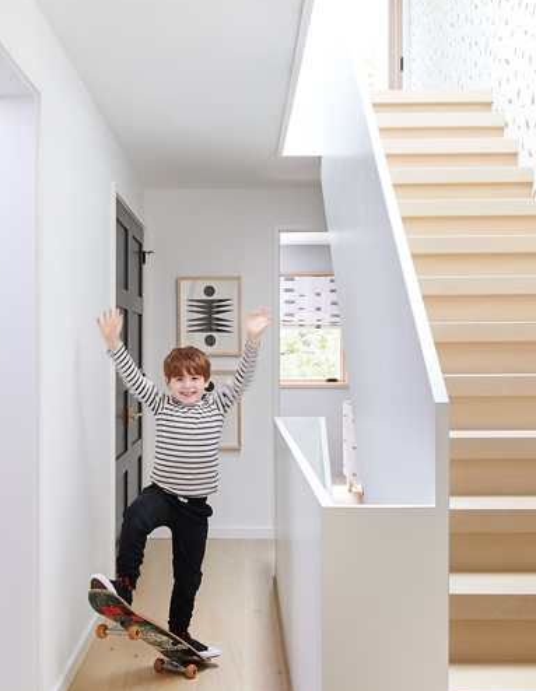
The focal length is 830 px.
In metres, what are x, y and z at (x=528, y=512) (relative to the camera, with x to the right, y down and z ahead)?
(0.81, 0.52, 2.58)

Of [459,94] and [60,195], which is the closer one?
[60,195]

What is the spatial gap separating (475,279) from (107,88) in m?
1.79

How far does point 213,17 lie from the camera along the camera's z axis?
291 cm

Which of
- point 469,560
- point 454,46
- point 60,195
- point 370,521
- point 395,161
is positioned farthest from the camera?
point 454,46

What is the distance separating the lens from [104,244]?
4.06m

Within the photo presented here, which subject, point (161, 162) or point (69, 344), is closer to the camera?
point (69, 344)

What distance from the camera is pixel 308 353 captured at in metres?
8.92

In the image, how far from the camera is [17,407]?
8.78ft

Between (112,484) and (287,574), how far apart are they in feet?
3.82

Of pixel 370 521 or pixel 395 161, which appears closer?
pixel 370 521

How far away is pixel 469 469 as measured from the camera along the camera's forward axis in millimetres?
2847

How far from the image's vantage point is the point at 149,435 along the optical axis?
19.1ft

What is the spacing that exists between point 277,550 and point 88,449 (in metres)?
1.32

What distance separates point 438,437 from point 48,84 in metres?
1.89

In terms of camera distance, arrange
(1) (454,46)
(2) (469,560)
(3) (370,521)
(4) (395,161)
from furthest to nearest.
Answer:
(1) (454,46) → (4) (395,161) → (2) (469,560) → (3) (370,521)

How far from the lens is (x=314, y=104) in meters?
4.57

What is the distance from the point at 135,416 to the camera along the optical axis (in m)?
5.00

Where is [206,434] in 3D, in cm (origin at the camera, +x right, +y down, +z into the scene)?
(-27, 39, 363)

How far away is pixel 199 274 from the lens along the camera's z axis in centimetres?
590

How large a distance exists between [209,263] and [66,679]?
11.0ft

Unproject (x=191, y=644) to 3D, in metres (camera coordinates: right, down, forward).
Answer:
(-0.32, 1.23, 3.39)

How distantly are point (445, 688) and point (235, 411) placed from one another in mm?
4054
